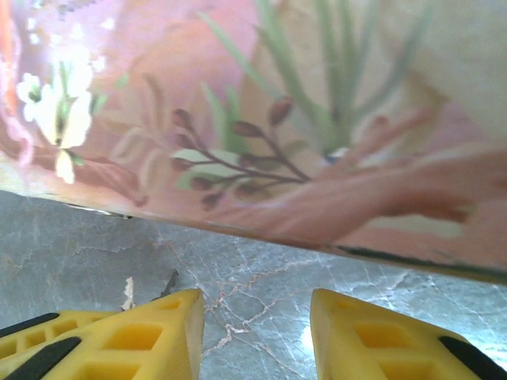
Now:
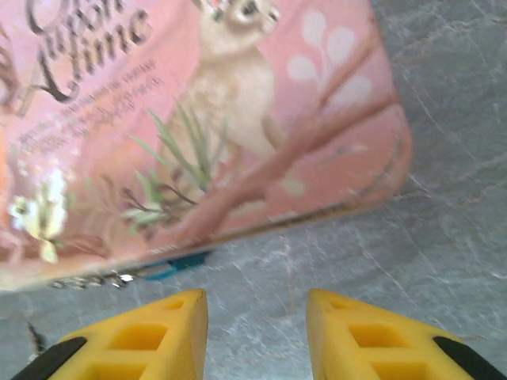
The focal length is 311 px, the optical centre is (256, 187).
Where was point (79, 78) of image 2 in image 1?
out of view
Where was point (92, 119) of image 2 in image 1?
out of view
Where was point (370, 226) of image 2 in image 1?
out of view
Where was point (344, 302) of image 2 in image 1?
on the gripper
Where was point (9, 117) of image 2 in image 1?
out of view
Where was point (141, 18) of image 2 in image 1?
out of view
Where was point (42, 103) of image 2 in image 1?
out of view
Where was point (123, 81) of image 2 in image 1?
out of view
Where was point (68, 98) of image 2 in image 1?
out of view
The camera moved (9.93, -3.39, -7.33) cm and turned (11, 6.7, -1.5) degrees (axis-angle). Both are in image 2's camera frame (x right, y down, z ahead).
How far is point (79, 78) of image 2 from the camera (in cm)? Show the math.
In image 1: out of view, so can't triangulate
Depth ≈ 11.1 cm
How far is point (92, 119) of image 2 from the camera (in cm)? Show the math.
In image 1: out of view, so can't triangulate
Depth ≈ 10.6 cm
